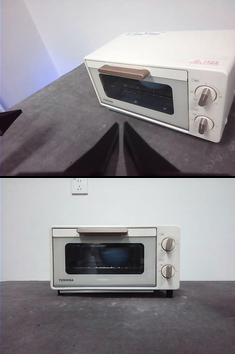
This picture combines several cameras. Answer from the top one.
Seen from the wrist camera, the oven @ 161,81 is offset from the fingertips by 8.7 cm to the right.
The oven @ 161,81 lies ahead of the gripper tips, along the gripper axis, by 22.8 cm.
